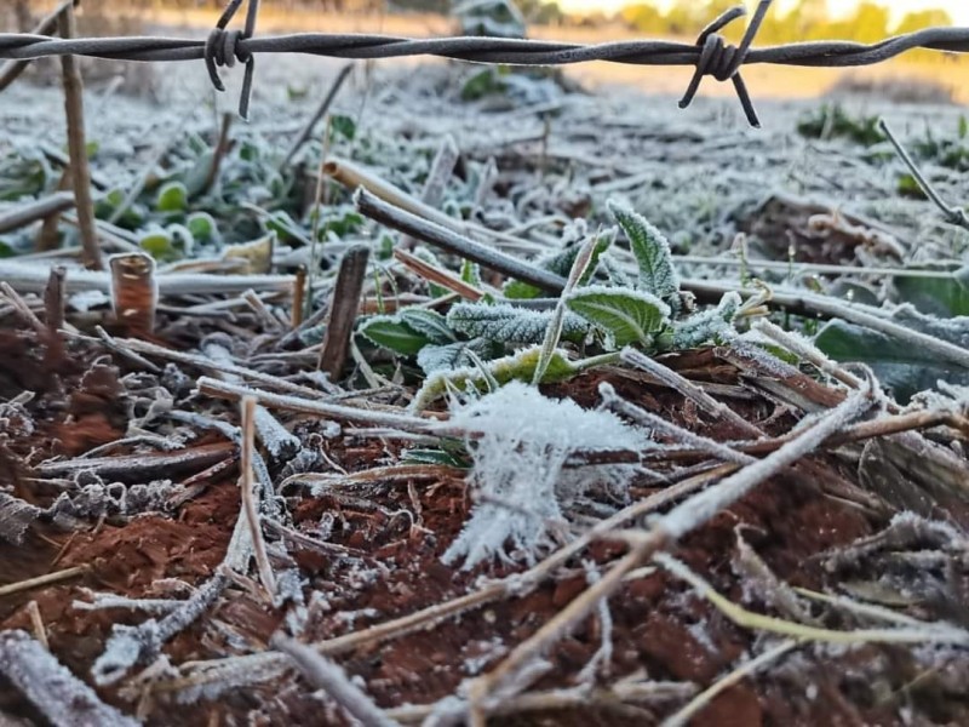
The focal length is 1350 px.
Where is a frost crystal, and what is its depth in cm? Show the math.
Location: (533, 469)
Opposite edges: (448, 561), (586, 411)
Apparent size = √((586 - 448)² + (561 - 411)²) = 204 px
Actual size ≈ 6.1 cm
Depth = focal length × actual size / apparent size = 1350 × 6.1 / 204 = 40.4 cm
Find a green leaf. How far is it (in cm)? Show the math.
Location: (494, 372)
Opposite edges: (414, 395), (568, 360)
Apparent size = √((568 - 414)² + (395 - 360)²) = 158 px
Actual size ≈ 5.3 cm
Depth = focal length × actual size / apparent size = 1350 × 5.3 / 158 = 45.3 cm
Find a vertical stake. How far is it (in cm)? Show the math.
Location: (344, 310)
Opposite edges: (330, 379), (359, 245)
Apparent size = √((359 - 330)² + (379 - 245)²) = 137 px
Actual size ≈ 5.5 cm
Depth = focal length × actual size / apparent size = 1350 × 5.5 / 137 = 54.2 cm
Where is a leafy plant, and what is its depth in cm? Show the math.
Location: (580, 320)
Opposite edges: (366, 338), (733, 295)
Apparent size = √((733 - 366)² + (338 - 295)²) = 370 px
Actual size ≈ 13.0 cm
Depth = focal length × actual size / apparent size = 1350 × 13.0 / 370 = 47.4 cm
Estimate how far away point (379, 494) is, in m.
0.44
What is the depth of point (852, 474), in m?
0.41
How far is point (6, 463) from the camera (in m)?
0.46
